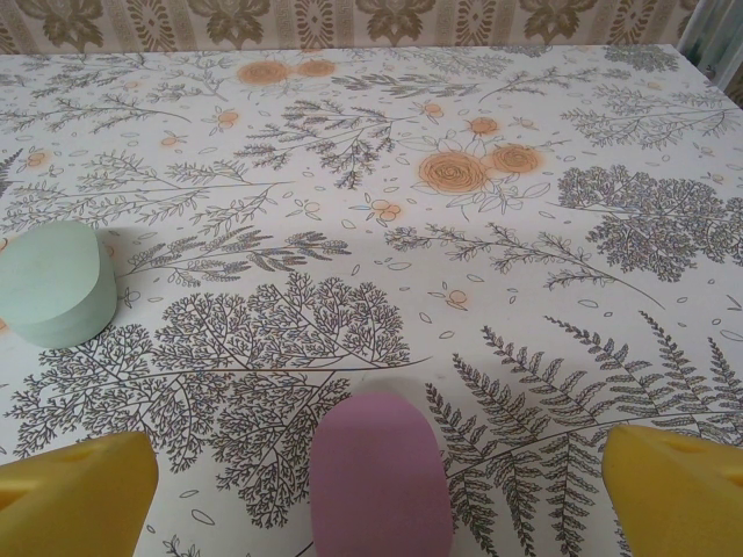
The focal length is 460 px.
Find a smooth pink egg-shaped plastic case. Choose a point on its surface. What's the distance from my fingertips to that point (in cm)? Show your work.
Where the fingertips would meet: pixel (380, 450), depth ≈ 9.3 cm
Smooth pink egg-shaped plastic case: pixel (377, 478), depth ≈ 13.2 cm
Ahead = object depth − fingertip depth = 13.2 − 9.3 = 3.9 cm
Right of the fingertips ≈ 0.0 cm
Down from the fingertips ≈ 2.3 cm
Distance = √(ahead² + right² + down²) = √(3.9² + 0.0² + 2.3²) = 4.5 cm
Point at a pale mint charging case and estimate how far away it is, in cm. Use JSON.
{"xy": [58, 284], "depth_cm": 17.9}
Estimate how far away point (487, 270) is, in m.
0.217
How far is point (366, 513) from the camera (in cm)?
12.7
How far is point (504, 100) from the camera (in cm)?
32.1
